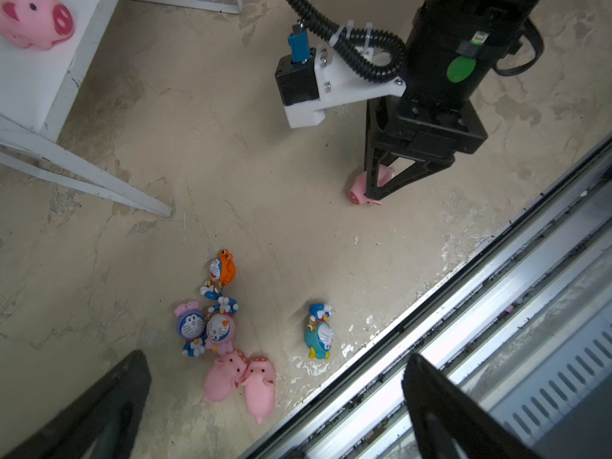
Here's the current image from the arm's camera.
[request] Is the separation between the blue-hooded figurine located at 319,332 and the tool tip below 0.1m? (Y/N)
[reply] N
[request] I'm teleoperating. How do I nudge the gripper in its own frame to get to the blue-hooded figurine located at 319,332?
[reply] 0.042m to the right, then 0.113m down, then 0.115m forward
